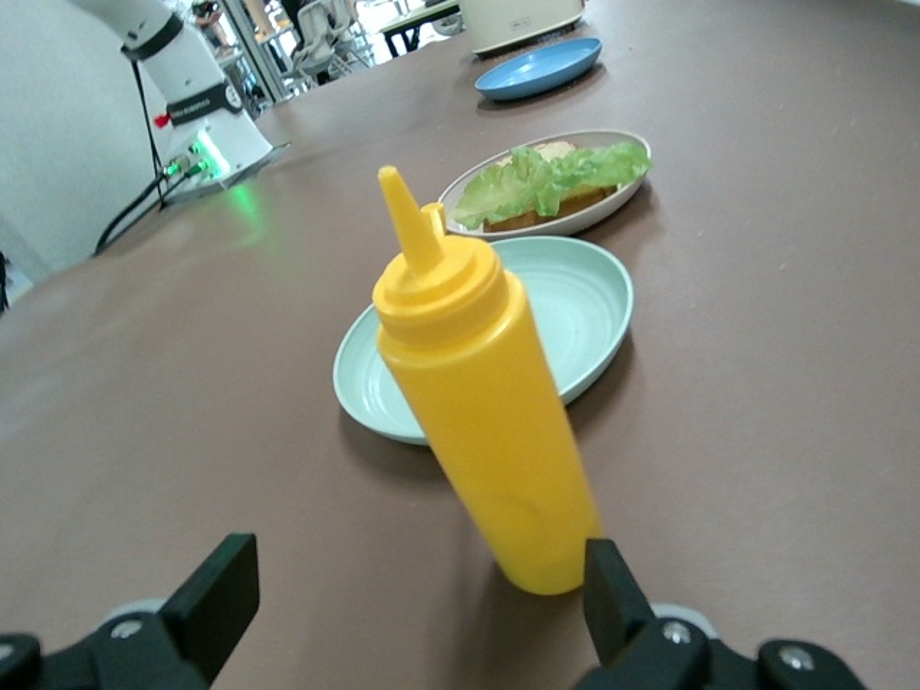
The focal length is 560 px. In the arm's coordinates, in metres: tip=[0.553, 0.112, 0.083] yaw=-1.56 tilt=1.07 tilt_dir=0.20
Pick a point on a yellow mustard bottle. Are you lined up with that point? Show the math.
Yellow mustard bottle: pixel (457, 341)
Going straight down, the gripper lands at: (507, 667)
Error right in the image ~ 0.028 m (as if seen from straight overhead; perspective puts the point's pixel left of the landing spot)
Error up in the image ~ 0.023 m
Image right, in the arm's axes = (cos(yaw), sin(yaw)) = (cos(-1.56), sin(-1.56)) = (0.011, -1.000)
Image up, in the arm's axes = (-sin(yaw), cos(yaw)) = (1.000, 0.011)
Move = error right * image right + error up * image up = 0.028 * (0.011, -1.000) + 0.023 * (1.000, 0.011) = (0.023, -0.028) m
Goal = tip + move = (0.553, 0.112) + (0.023, -0.028) = (0.576, 0.084) m
Length of the move = sqrt(0.023**2 + (-0.028)**2) = 0.036 m
Lined up (within 0.02 m)? 0.036 >= 0.02, so no
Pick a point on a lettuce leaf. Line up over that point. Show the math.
Lettuce leaf: pixel (532, 183)
Going straight down, the gripper lands at: (507, 667)
Error right in the image ~ 0.061 m
Error up in the image ~ 0.356 m
Image right, in the arm's axes = (cos(yaw), sin(yaw)) = (cos(-1.56), sin(-1.56)) = (0.011, -1.000)
Image up, in the arm's axes = (-sin(yaw), cos(yaw)) = (1.000, 0.011)
Move = error right * image right + error up * image up = 0.061 * (0.011, -1.000) + 0.356 * (1.000, 0.011) = (0.357, -0.057) m
Goal = tip + move = (0.553, 0.112) + (0.357, -0.057) = (0.910, 0.055) m
Length of the move = sqrt(0.357**2 + (-0.057)**2) = 0.362 m
Lined up before the move (within 0.02 m)? 0.362 >= 0.02, so no
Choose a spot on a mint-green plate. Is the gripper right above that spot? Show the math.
Mint-green plate: pixel (580, 286)
Going straight down, the gripper lands at: (507, 667)
Error right in the image ~ 0.073 m
Error up in the image ~ 0.232 m
Image right, in the arm's axes = (cos(yaw), sin(yaw)) = (cos(-1.56), sin(-1.56)) = (0.011, -1.000)
Image up, in the arm's axes = (-sin(yaw), cos(yaw)) = (1.000, 0.011)
Move = error right * image right + error up * image up = 0.073 * (0.011, -1.000) + 0.232 * (1.000, 0.011) = (0.233, -0.070) m
Goal = tip + move = (0.553, 0.112) + (0.233, -0.070) = (0.786, 0.042) m
Length of the move = sqrt(0.233**2 + (-0.070)**2) = 0.243 m
Lined up (within 0.02 m)? 0.243 >= 0.02, so no
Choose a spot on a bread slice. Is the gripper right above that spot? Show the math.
Bread slice: pixel (582, 197)
Going straight down, the gripper lands at: (507, 667)
Error right in the image ~ 0.097 m
Error up in the image ~ 0.339 m
Image right, in the arm's axes = (cos(yaw), sin(yaw)) = (cos(-1.56), sin(-1.56)) = (0.011, -1.000)
Image up, in the arm's axes = (-sin(yaw), cos(yaw)) = (1.000, 0.011)
Move = error right * image right + error up * image up = 0.097 * (0.011, -1.000) + 0.339 * (1.000, 0.011) = (0.340, -0.093) m
Goal = tip + move = (0.553, 0.112) + (0.340, -0.093) = (0.893, 0.019) m
Length of the move = sqrt(0.340**2 + (-0.093)**2) = 0.352 m
Lined up (within 0.02 m)? 0.352 >= 0.02, so no
